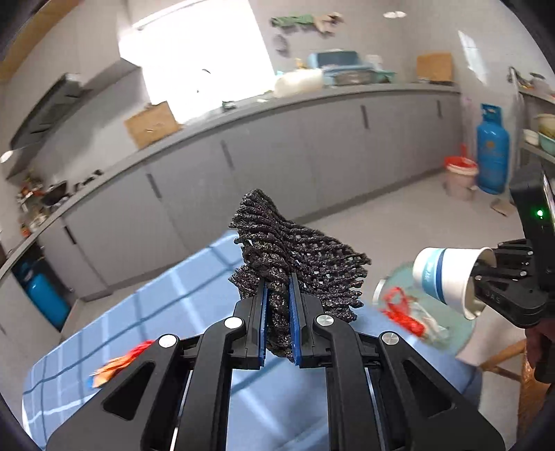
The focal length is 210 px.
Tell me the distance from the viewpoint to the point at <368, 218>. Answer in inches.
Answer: 48.0 in.
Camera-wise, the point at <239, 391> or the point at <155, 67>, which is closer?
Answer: The point at <239, 391>, I think.
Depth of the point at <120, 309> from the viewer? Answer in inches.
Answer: Somewhere near 13.9 in.
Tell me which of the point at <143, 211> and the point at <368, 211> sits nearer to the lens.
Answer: The point at <143, 211> is closer.
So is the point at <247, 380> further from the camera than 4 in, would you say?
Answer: yes
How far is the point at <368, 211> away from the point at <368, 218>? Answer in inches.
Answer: They're about 2.7 in apart.
